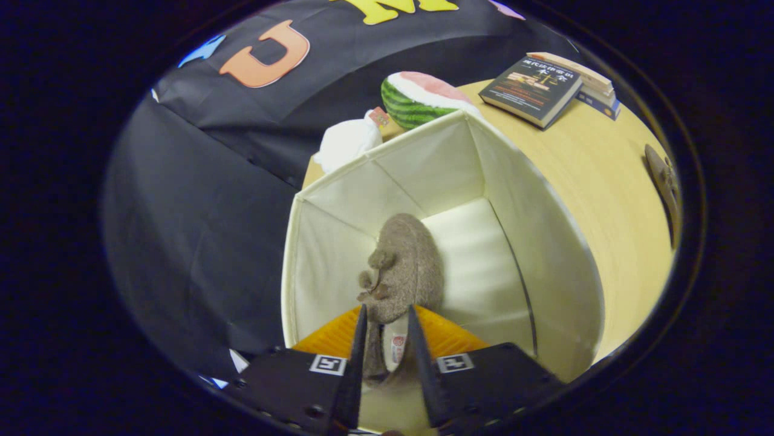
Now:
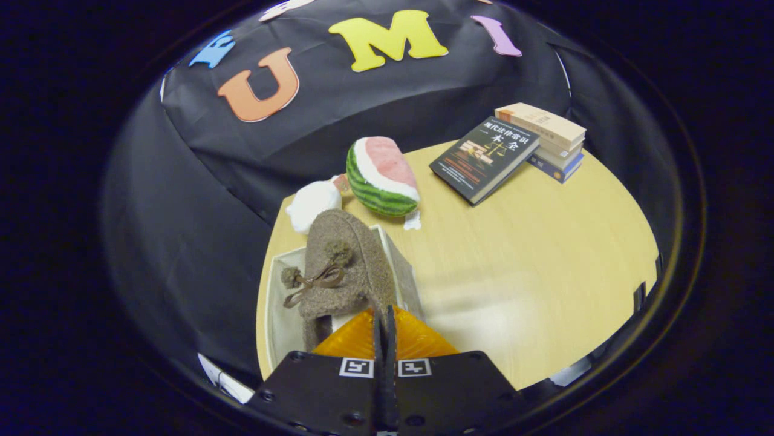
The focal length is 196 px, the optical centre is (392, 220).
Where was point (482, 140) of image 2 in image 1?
[528, 72]
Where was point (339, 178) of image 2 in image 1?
[375, 112]
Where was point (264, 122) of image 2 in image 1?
[277, 83]
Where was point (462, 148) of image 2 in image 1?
[510, 78]
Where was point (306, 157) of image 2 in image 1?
[331, 109]
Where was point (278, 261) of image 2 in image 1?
[304, 202]
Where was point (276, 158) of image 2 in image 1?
[297, 115]
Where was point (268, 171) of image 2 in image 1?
[290, 131]
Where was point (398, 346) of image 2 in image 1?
on the gripper
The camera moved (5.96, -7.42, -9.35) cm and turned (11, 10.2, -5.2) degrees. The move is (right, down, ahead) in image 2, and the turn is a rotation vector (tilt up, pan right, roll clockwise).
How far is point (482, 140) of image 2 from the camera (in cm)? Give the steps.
Same point in image 1: (528, 72)
Lens distortion: too large to triangulate
Depth ≈ 42.9 cm
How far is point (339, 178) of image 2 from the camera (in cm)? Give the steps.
Same point in image 1: (375, 112)
Lens distortion: too large to triangulate
Depth ≈ 49.1 cm
